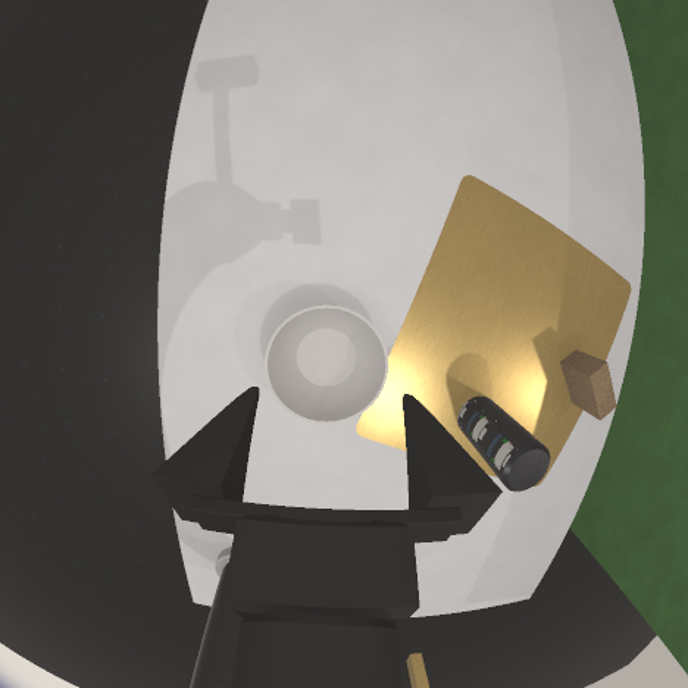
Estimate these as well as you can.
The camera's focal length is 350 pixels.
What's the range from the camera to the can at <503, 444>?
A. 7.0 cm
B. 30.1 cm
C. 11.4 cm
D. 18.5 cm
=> B
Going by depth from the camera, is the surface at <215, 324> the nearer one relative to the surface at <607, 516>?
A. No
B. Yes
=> B
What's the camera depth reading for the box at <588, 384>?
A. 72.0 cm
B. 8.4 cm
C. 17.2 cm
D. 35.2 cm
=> D
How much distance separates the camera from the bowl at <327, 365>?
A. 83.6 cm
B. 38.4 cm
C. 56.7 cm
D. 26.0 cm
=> B
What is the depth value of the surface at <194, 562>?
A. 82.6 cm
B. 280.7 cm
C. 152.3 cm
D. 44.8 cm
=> D
